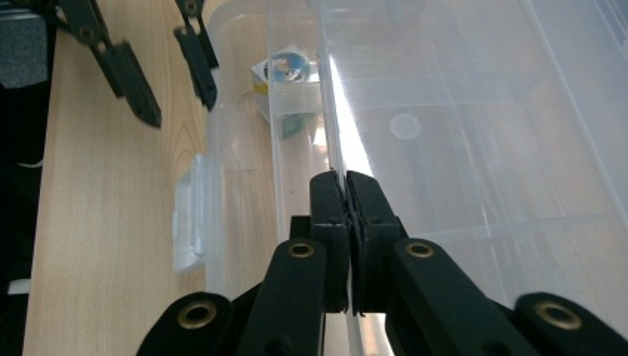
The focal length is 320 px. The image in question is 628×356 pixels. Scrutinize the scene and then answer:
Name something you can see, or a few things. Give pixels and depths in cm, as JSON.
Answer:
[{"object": "latch", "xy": [188, 215], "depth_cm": 21.2}]

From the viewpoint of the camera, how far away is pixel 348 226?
0.09 metres

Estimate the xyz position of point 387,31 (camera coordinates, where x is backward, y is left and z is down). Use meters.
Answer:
(-0.233, -0.054, -0.107)

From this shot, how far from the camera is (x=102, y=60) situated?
0.478 feet

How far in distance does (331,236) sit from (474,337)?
3.9 centimetres

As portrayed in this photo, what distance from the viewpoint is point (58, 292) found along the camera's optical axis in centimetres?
24.9

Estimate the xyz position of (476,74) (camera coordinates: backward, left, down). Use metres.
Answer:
(-0.243, -0.124, -0.079)

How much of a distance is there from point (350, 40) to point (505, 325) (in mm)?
214

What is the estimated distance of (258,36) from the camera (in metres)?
0.36

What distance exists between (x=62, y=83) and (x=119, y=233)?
0.17 meters

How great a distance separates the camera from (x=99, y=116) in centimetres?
31.0

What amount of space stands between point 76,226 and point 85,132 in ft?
0.30

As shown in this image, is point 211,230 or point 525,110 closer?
point 211,230

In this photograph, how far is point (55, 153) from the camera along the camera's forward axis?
293 millimetres

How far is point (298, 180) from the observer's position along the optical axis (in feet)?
0.96

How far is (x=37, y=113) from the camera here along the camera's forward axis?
0.38 meters

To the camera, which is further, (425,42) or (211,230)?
(425,42)

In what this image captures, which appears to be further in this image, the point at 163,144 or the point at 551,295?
the point at 163,144
